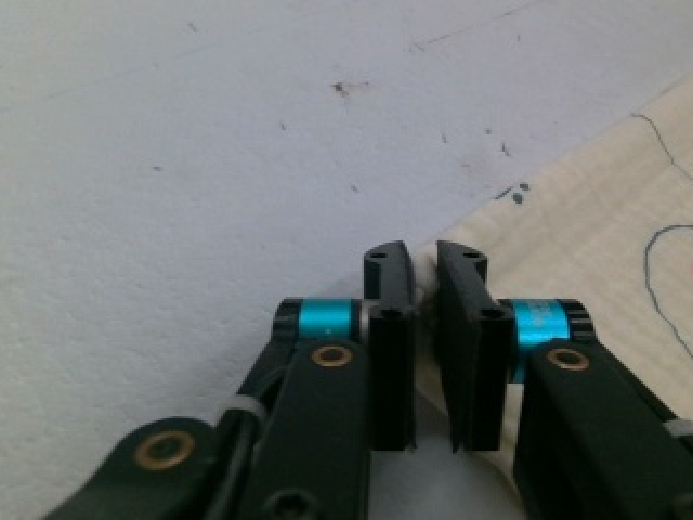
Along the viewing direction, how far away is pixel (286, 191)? 0.135 m
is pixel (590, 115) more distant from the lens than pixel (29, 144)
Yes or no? Yes
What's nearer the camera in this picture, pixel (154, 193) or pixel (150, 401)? Pixel (150, 401)
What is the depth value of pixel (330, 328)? 0.081 m
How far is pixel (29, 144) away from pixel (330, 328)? 0.109 m
